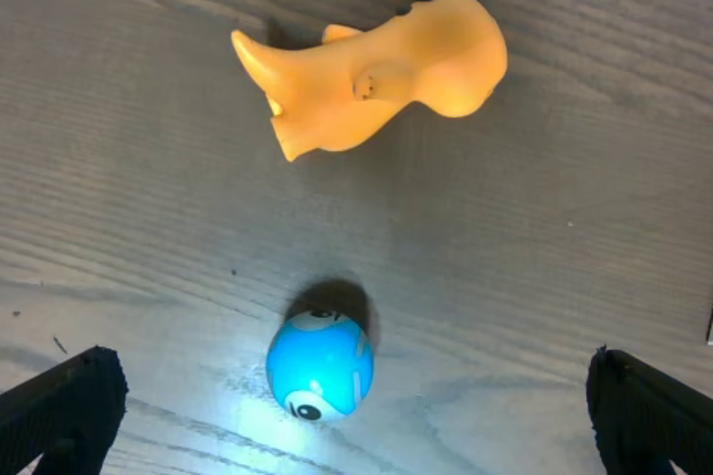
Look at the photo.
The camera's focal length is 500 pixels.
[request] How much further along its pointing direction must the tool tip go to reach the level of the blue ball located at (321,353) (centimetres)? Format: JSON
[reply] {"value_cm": 12.1}
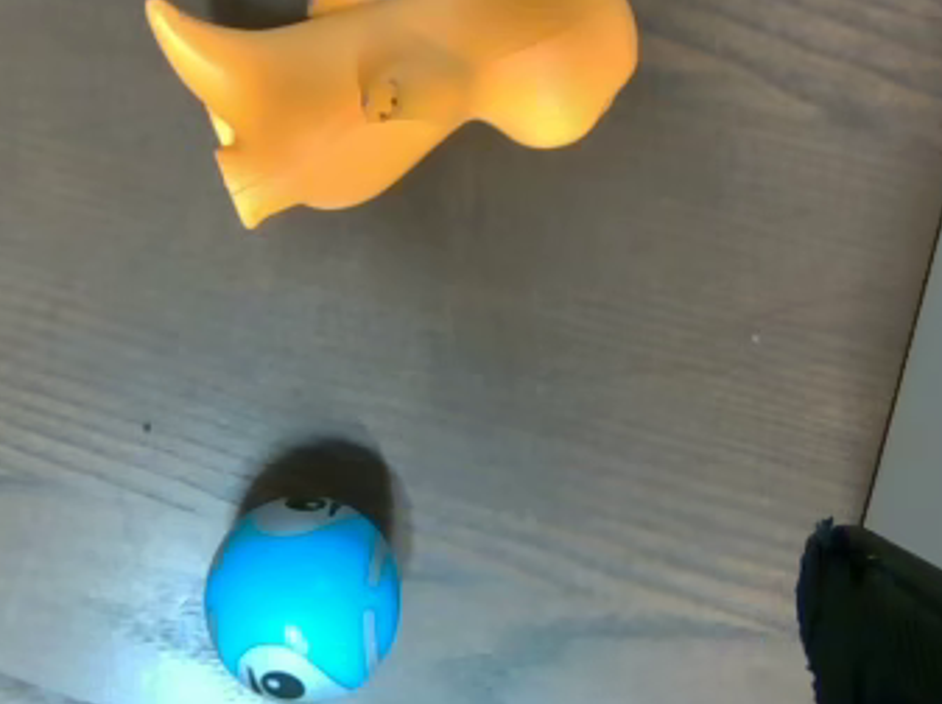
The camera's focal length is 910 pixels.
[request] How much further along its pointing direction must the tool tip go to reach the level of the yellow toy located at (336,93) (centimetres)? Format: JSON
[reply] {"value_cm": 18.4}
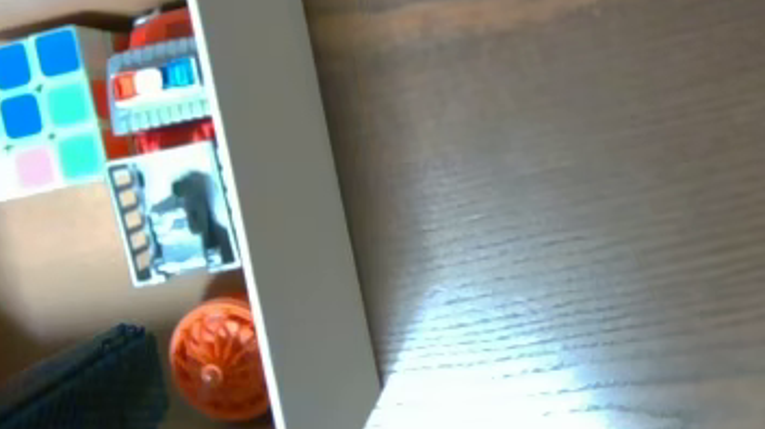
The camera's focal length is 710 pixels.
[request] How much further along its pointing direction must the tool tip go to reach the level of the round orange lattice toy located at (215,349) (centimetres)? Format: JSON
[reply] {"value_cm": 14.8}
